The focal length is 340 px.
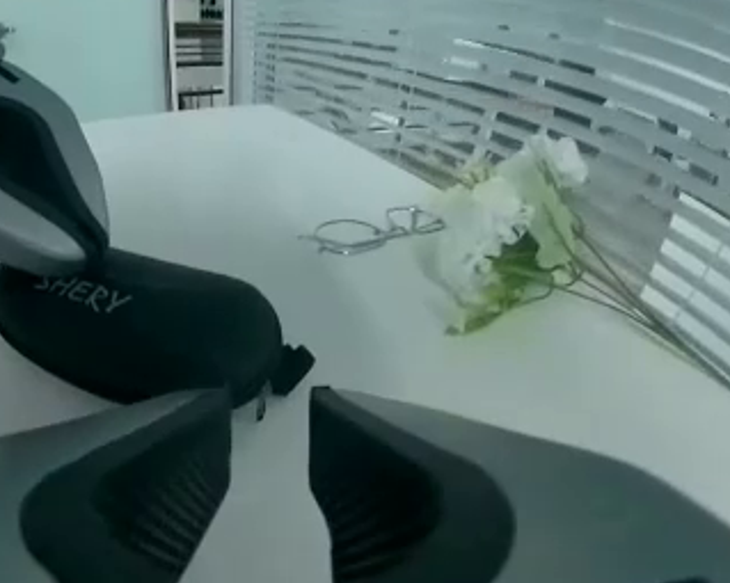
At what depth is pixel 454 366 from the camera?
21.1cm

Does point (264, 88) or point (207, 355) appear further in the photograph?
point (264, 88)

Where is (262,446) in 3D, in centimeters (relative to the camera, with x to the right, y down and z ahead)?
(-4.3, 7.2, 15.1)

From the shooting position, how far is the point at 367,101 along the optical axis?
1.536 ft

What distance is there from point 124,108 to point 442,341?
1.710m

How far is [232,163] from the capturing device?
364mm

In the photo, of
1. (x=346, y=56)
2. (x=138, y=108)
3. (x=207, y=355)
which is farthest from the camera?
(x=138, y=108)

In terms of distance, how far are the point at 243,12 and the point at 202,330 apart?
832 millimetres

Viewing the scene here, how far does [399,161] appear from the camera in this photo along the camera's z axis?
1.517 feet

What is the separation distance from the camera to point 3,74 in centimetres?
8.5

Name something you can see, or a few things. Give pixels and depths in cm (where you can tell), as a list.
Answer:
- white table (284, 154): 40.6 cm
- flowers (516, 225): 20.0 cm
- glasses case (138, 314)

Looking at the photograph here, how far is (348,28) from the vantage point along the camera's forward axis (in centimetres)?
43.3

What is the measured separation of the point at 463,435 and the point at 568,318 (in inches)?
8.61

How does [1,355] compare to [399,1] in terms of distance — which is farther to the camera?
[399,1]

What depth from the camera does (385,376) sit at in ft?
0.647

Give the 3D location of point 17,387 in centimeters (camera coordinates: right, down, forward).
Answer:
(-17.3, 6.2, 12.4)

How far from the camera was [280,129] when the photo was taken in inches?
19.03

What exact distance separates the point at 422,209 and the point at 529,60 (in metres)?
0.183
